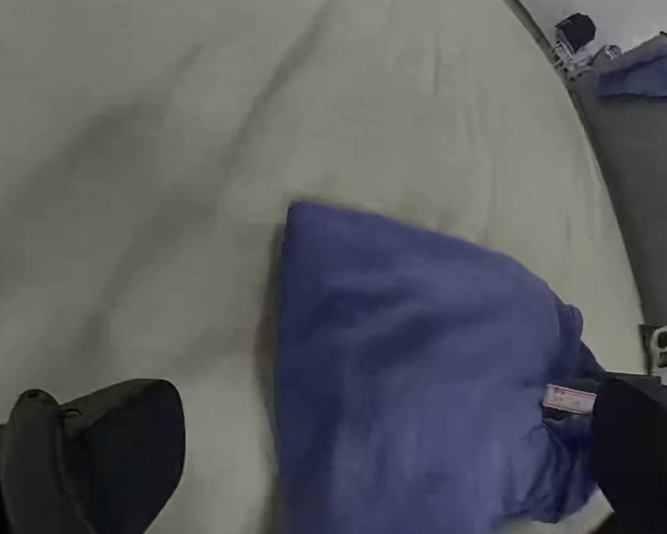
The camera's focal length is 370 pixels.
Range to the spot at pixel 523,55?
Roughly 72.0 cm from the viewpoint.
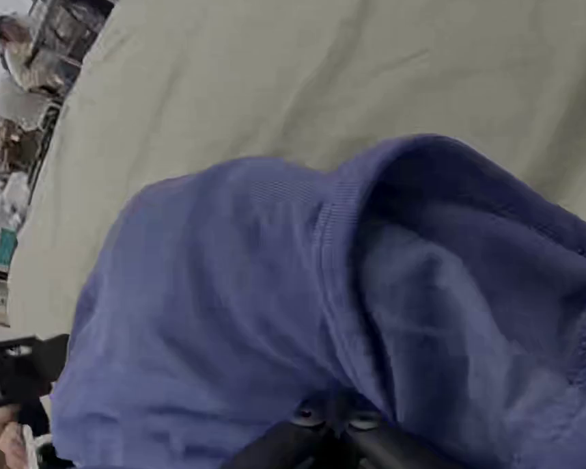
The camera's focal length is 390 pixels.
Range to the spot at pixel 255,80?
Roughly 22.2 cm from the viewpoint.
